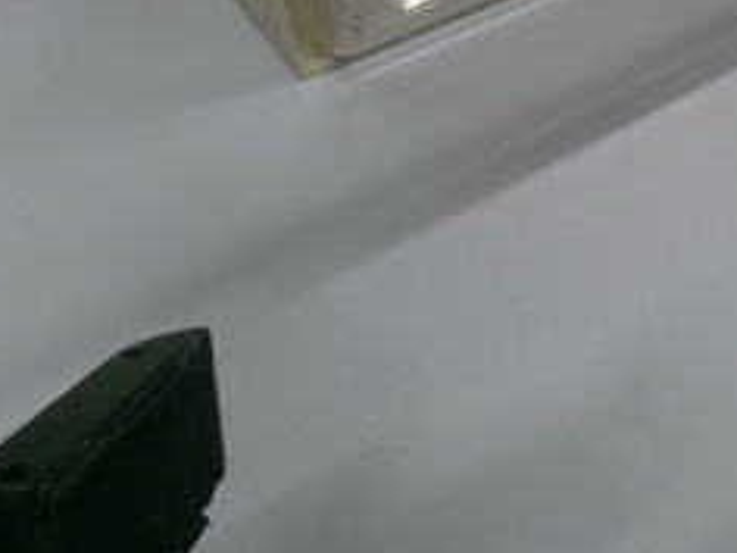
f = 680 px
Q: distance between the surface at (632, 357) and the surface at (179, 438)? (Unit: centimetres) No need to be exact.
9 cm.

Q: distance between the surface at (441, 198) and the surface at (310, 273)? (Unit: centimetres) No need to be exact.
4 cm.

Q: distance between the surface at (610, 470) and the surface at (413, 7)? (Unit: centimetres) No need to be exact.
14 cm.

Quick one: the surface at (310, 273) or the surface at (632, 357), which is farther out from the camera?
The surface at (310, 273).

ok so the surface at (179, 438) and the surface at (610, 470), which one is further away from the camera in this shot
The surface at (610, 470).

Depth of the surface at (588, 132) from the viewer? (Unit: centimetres) No need to be exact.
17 cm.

Determine whether the surface at (413, 7) or the surface at (441, 198) is closer to the camera.
The surface at (441, 198).

